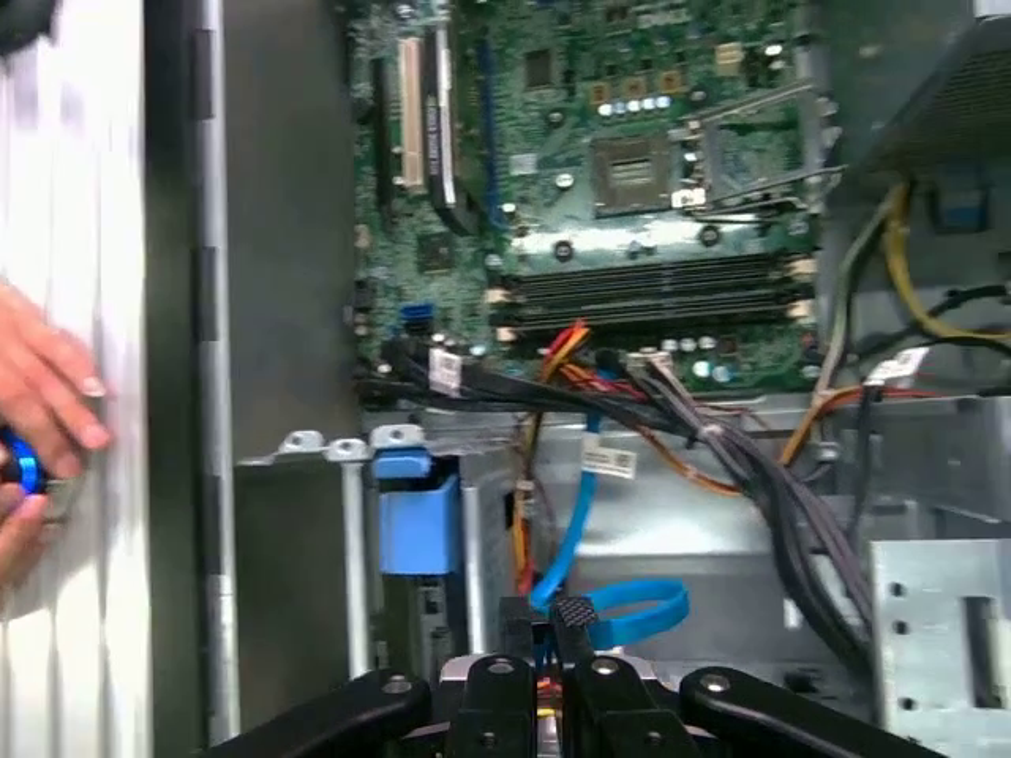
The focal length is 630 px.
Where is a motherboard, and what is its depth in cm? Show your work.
Position in the image: (632, 174)
Endpoints: (356, 197), (822, 197)
Span in the image = 822 − 356 = 466 px
Actual span ≈ 24.8 cm
Depth = focal length × actual span ÷ span in the image = 630 × 24.8 ÷ 466 = 33.5 cm
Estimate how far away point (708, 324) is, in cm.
31.1
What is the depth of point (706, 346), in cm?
30.9
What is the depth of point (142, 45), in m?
0.211
